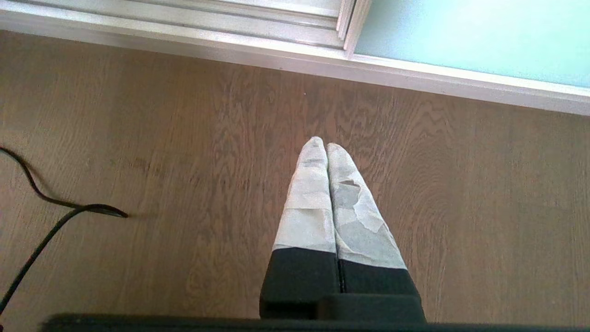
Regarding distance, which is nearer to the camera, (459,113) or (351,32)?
(351,32)

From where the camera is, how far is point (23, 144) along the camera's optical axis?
63.7 centimetres

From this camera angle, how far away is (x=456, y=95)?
69.7 centimetres

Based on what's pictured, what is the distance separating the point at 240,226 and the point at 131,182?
25.7cm

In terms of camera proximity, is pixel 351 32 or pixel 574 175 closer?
pixel 351 32

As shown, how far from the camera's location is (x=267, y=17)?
0.625 metres

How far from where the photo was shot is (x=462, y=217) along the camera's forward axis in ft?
2.135

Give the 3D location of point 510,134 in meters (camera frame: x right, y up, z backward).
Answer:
(0.516, 0.077, -0.691)

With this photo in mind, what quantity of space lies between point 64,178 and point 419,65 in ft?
2.623

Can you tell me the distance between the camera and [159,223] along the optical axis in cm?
62.5

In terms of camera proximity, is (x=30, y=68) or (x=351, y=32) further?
(x=30, y=68)

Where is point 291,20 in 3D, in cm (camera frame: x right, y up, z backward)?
(-1.0, 31.4, -62.6)

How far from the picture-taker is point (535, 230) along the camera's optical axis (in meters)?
0.649

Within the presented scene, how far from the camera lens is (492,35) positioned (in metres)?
0.481

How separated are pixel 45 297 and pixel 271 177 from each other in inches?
20.63

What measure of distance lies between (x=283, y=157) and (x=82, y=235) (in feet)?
1.503

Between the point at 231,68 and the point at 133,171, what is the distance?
0.318m

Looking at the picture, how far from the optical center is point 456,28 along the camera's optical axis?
479 mm

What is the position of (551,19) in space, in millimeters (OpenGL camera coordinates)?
(381, 219, -427)

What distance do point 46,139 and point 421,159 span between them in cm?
84.5

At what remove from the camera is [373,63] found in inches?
24.39
